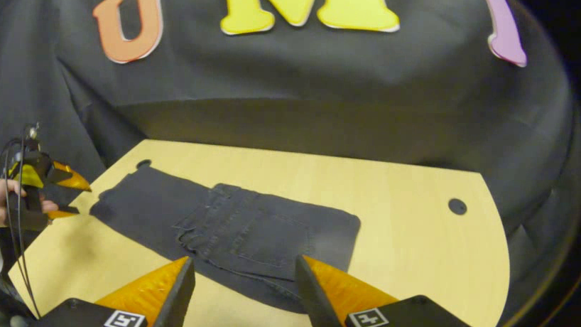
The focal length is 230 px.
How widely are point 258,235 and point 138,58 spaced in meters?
0.59

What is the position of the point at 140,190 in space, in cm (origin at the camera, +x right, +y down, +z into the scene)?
(-36.8, 7.6, 47.5)

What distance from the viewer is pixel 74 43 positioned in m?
0.37

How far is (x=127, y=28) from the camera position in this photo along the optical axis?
1.269 feet

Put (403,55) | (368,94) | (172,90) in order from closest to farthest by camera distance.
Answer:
(403,55) → (368,94) → (172,90)

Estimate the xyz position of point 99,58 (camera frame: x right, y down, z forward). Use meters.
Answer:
(-0.547, -0.376, 0.435)

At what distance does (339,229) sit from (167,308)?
0.30 m

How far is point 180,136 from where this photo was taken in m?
0.66

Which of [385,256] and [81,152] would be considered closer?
[385,256]

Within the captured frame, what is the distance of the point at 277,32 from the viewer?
397 millimetres

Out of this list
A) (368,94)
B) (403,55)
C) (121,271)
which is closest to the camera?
(121,271)

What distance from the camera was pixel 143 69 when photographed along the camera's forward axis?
1.554 ft

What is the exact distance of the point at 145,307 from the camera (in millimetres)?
70

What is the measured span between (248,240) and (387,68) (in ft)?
1.44

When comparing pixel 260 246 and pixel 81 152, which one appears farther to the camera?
pixel 81 152

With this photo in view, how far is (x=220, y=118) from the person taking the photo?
1.844ft

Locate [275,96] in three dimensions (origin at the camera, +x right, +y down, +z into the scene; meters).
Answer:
(-0.029, -0.169, 0.489)

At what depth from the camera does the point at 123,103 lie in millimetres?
547

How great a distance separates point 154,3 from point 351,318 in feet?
2.22

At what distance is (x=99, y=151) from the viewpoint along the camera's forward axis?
662 mm

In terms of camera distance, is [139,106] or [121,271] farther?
[139,106]

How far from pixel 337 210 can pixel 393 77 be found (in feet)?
1.04

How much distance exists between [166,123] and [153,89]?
0.13 metres
